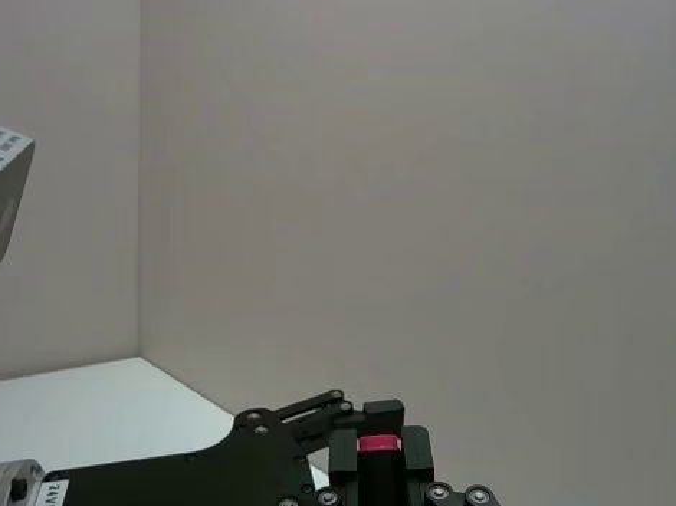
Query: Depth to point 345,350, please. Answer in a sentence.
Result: I'd estimate 52.0cm.
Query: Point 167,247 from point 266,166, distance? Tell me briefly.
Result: Roughly 24.0cm in a straight line.
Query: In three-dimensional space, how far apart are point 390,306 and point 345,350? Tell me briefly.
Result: Around 7.1cm, point to point.
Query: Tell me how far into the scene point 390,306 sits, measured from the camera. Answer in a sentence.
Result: The depth is 47.8cm.
